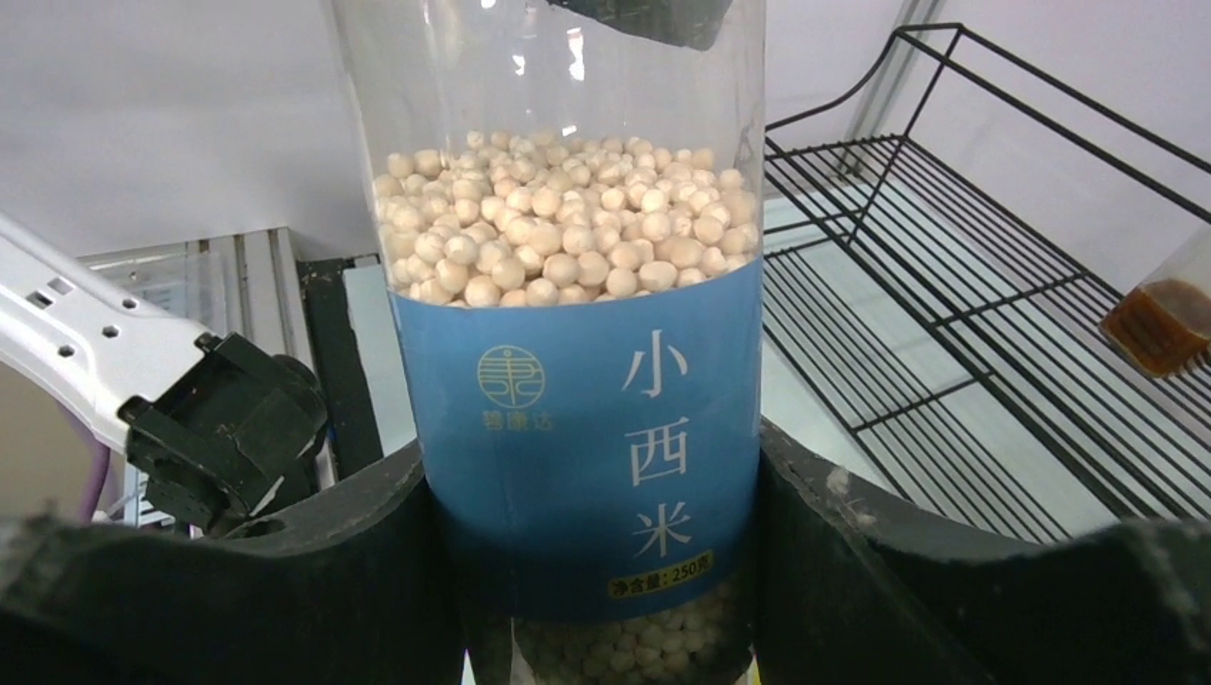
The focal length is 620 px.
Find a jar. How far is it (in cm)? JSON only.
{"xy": [561, 122], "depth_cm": 6.9}
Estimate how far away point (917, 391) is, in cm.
56.4
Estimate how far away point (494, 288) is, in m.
0.07
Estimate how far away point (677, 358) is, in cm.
7.5
